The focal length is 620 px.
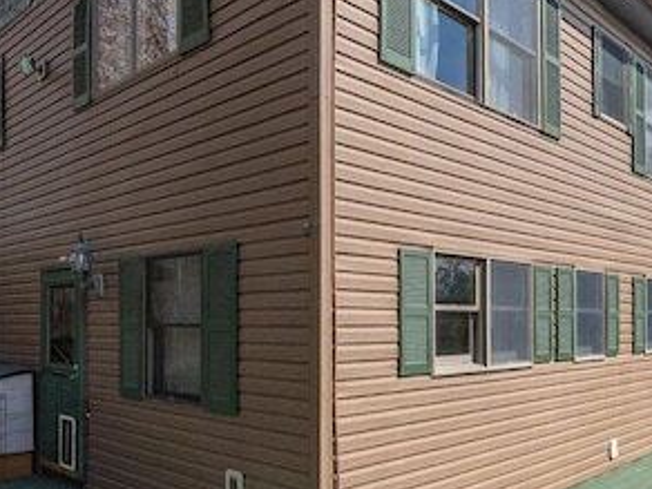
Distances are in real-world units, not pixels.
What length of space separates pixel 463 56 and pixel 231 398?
3474 millimetres

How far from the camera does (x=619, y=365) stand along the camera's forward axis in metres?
7.35

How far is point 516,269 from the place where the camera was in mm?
5839

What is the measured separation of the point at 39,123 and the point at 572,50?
6.11 m

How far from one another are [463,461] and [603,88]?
4985 millimetres

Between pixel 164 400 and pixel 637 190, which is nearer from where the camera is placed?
pixel 164 400

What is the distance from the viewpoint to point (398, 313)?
4.51 m

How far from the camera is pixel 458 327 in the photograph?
5.24 meters

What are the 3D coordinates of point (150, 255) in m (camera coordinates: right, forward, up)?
(-1.54, 5.49, -0.12)

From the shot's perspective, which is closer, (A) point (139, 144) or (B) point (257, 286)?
(B) point (257, 286)

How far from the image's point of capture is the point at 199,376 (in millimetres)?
5018

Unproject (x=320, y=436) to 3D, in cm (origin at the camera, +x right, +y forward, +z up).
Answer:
(-3, 385, -124)

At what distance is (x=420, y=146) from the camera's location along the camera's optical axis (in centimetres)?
490

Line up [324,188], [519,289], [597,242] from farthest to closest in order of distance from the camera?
[597,242] > [519,289] > [324,188]

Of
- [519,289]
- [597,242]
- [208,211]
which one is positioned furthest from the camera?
[597,242]

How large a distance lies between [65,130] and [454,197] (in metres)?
4.43

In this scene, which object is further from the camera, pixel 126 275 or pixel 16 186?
pixel 16 186

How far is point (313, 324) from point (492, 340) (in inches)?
83.9

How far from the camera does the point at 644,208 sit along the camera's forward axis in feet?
27.4

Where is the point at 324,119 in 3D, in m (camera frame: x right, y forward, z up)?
(-0.01, 4.14, 0.78)

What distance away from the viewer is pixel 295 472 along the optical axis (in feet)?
13.1

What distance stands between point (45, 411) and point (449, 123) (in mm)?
5394

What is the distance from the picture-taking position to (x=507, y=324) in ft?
18.6
